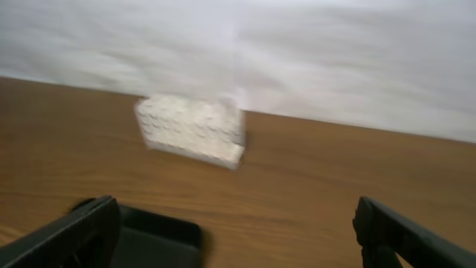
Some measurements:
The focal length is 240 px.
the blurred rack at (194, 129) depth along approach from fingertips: 28.5 centimeters.
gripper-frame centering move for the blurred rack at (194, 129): Left: 7.5 centimeters / down: 10.8 centimeters.
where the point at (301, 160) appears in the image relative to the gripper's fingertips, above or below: Above.
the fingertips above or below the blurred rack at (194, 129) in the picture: Below.
